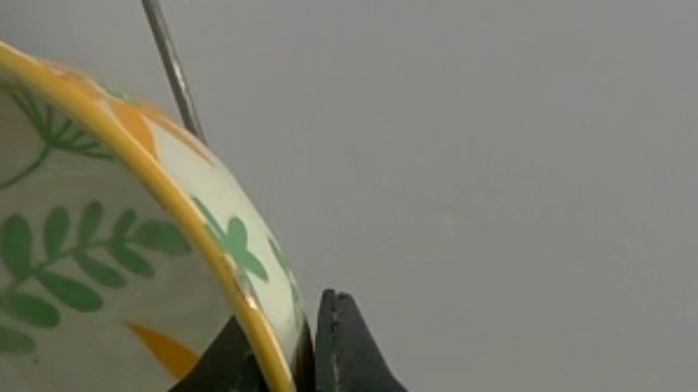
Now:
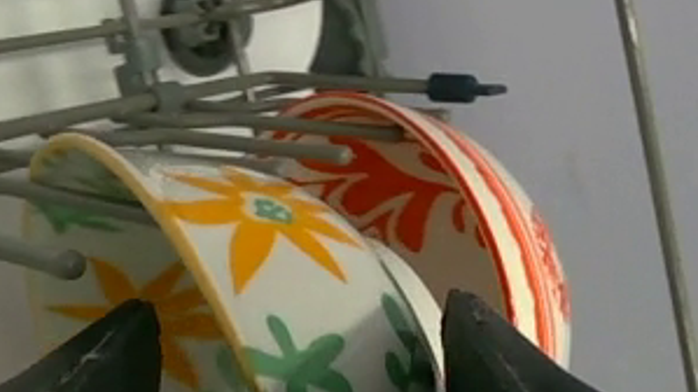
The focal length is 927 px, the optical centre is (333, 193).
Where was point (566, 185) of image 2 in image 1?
hidden
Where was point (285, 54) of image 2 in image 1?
out of view
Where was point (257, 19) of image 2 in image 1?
out of view
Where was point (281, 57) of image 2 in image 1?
out of view
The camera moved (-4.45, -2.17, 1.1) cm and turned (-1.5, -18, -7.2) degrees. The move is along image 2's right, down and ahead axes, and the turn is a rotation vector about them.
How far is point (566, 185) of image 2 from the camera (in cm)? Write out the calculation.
Match in image 1: hidden, so can't triangulate
Estimated depth: about 47.4 cm
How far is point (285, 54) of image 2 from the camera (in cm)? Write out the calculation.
Match in image 1: out of view, so can't triangulate
Estimated depth: about 39.8 cm
